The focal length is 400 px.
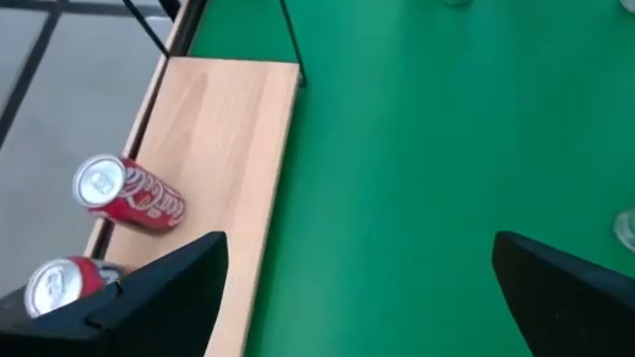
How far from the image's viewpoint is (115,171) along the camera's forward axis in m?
0.38

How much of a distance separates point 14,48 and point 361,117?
2.06 metres

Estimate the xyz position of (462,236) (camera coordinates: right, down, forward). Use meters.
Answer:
(0.174, 0.069, 0.471)

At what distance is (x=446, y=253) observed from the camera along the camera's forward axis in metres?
0.47

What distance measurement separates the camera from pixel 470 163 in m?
0.50

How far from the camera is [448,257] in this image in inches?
18.30

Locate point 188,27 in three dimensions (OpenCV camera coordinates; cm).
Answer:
(-21.2, -24.7, 65.4)

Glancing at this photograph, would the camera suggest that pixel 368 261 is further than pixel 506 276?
Yes

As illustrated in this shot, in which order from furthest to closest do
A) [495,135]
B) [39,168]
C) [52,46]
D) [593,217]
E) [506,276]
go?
[52,46] > [39,168] > [495,135] > [593,217] > [506,276]

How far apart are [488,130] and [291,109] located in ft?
0.86

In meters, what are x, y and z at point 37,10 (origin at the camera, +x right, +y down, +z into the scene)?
(-1.375, -0.825, 1.960)

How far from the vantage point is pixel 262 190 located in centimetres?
48.0

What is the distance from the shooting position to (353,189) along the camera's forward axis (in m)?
0.51

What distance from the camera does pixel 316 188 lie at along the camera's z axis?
522mm

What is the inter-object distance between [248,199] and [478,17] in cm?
43.1

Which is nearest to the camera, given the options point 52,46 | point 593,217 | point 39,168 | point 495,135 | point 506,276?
point 506,276

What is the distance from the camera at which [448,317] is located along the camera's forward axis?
440 millimetres

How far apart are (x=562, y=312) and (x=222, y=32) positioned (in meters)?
0.67

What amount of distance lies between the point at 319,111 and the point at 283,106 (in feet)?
0.21

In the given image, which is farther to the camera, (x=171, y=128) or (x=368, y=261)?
(x=171, y=128)

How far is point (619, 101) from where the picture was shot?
0.50 meters

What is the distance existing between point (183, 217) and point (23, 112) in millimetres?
1698

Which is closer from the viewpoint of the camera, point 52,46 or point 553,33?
point 553,33
